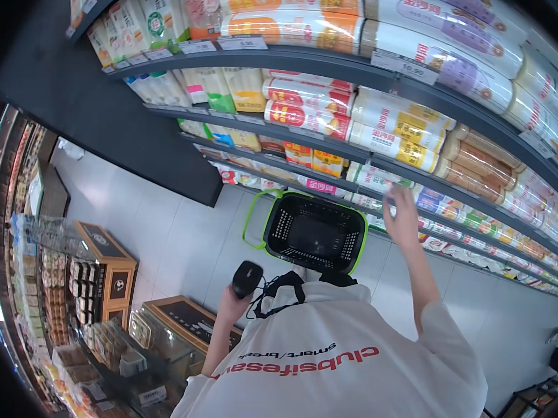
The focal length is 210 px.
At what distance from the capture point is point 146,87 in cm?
64.8

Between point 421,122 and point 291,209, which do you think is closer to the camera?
point 421,122

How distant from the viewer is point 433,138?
38.1 centimetres

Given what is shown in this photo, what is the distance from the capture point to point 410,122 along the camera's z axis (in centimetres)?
39.0

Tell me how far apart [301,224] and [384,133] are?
1.074m

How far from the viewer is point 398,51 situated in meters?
0.193

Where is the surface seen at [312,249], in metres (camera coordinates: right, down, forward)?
(0.237, 0.291, 1.498)

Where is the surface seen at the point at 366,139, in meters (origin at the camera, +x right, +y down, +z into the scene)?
(0.216, -0.172, 0.477)

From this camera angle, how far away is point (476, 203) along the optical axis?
0.437m

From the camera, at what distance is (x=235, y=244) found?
1771 mm

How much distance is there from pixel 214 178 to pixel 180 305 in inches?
40.34

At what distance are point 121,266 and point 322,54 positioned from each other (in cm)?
225.9

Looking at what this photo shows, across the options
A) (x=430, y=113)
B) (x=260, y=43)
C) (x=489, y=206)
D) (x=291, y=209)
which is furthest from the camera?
(x=291, y=209)

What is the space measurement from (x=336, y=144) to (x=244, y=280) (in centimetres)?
42.7

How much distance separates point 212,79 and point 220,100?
0.086 meters

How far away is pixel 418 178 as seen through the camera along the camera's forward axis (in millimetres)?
492

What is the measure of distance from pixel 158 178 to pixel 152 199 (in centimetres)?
111.8

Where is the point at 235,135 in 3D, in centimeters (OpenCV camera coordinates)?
(-19.5, -32.3, 89.2)

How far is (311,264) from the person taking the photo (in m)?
1.125

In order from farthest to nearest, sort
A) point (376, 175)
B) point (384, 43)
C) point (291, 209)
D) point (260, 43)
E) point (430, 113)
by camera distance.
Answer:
point (291, 209) → point (376, 175) → point (430, 113) → point (260, 43) → point (384, 43)

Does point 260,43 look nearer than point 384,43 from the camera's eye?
No

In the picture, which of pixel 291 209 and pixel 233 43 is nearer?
pixel 233 43

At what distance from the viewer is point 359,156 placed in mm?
532
